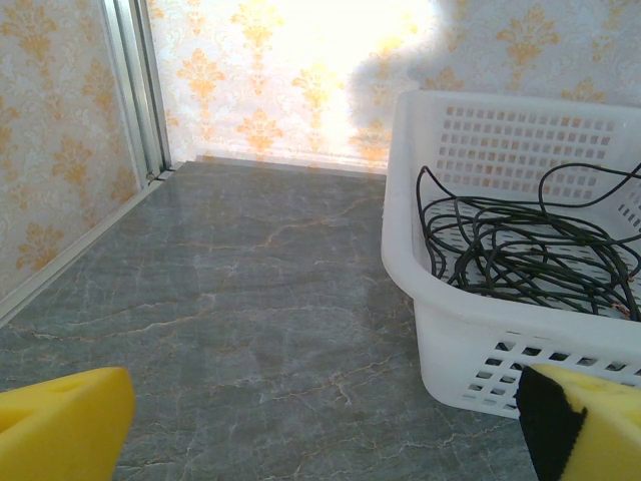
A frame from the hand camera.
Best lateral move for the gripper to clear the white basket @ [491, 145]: left.
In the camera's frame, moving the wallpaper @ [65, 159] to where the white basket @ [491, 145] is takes 0.43 metres to the right, 0.01 metres up and 0.00 metres back.
